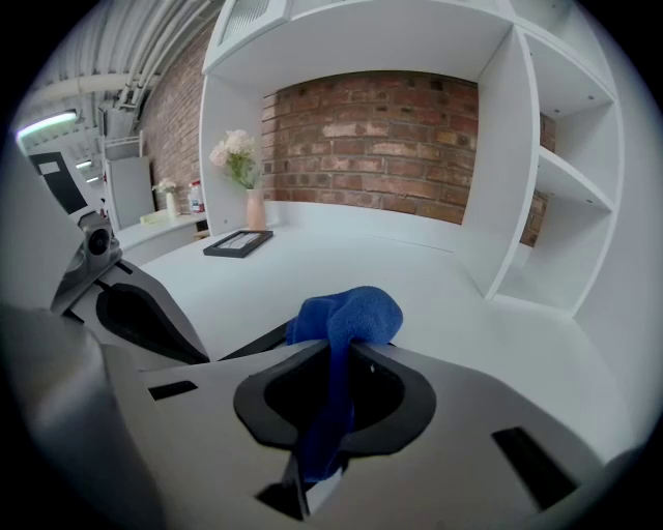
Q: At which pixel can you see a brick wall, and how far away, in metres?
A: (373, 135), 0.40 meters
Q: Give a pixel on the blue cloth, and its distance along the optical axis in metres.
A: (346, 315), 0.11 meters
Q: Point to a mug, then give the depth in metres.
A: Mug not found.
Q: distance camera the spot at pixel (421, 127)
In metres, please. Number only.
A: 0.34
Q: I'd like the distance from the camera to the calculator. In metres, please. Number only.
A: Not visible.
